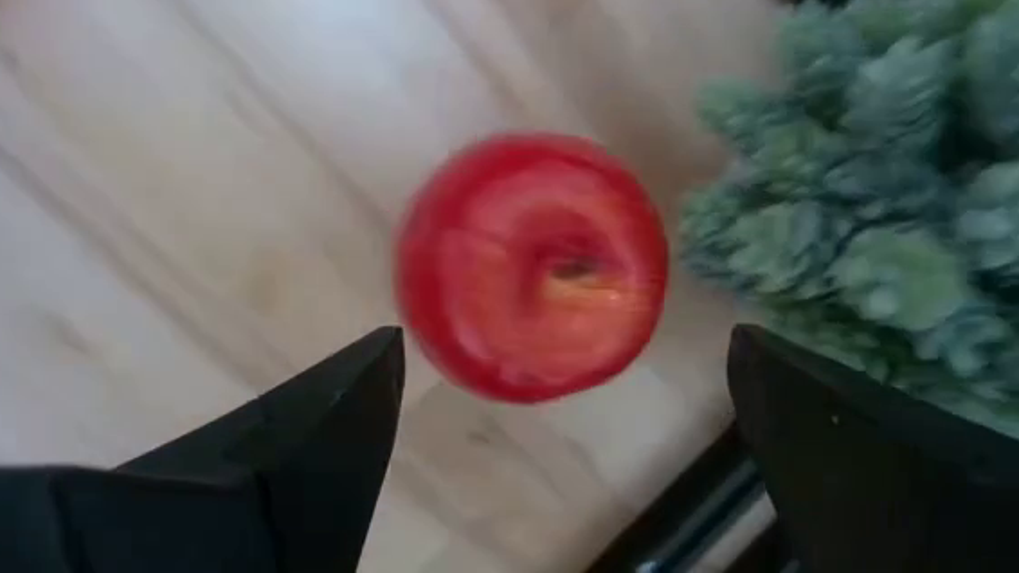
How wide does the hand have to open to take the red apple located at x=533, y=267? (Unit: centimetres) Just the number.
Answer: 7.5
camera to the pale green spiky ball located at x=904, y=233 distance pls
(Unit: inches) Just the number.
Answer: 4.8
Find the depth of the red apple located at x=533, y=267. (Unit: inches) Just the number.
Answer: 6.0
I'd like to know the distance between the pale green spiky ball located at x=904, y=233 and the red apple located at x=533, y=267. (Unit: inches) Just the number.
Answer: 3.3
